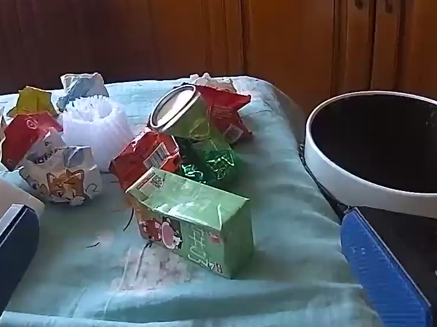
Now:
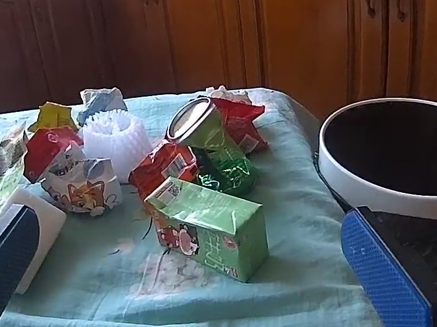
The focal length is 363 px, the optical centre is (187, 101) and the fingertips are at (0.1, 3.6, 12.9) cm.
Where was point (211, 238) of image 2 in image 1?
[196, 232]
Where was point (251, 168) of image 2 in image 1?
[236, 159]
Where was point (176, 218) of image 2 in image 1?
[159, 210]
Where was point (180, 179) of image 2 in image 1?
[163, 170]
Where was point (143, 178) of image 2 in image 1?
[124, 167]
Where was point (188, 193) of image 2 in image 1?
[172, 184]
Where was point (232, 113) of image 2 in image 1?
[217, 102]
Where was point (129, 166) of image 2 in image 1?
[110, 155]
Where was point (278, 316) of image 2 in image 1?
[266, 315]
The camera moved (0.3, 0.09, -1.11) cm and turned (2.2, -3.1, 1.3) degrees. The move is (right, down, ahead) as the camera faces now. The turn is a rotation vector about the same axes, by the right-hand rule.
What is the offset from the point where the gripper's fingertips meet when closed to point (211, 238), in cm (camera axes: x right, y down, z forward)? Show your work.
Match in image 1: (196, 232)
Lens distortion: too large to triangulate
Depth ≈ 21.7 cm
Right of the camera ≈ 1.5 cm
Down from the camera ≈ 8.6 cm
Offset = (right, down, depth) − fingertips = (1.5, 8.6, 21.7) − (0.1, 3.6, 12.9) = (1.4, 5.0, 8.8) cm
If I closed now, would that point be between the fingertips? no
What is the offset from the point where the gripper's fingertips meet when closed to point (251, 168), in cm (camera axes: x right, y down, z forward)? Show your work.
Match in image 1: (236, 159)
Lens distortion: small
Without the rotation = (236, 159) rotated by (-2.2, 3.1, -1.3) degrees = (258, 173)
Parallax in x = 258 − 251 = 7 px, too small to triangulate
Depth ≈ 30.0 cm
Right of the camera = (x − centre x) × depth ÷ focal length = (251 − 187) × 30.0 ÷ 363 = 5.3 cm
Down from the camera = (y − centre y) × depth ÷ focal length = (168 − 101) × 30.0 ÷ 363 = 5.5 cm
Offset = (right, down, depth) − fingertips = (5.3, 5.5, 30.0) − (0.1, 3.6, 12.9) = (5.2, 1.9, 17.1) cm
If I closed now, would that point be between the fingertips? no
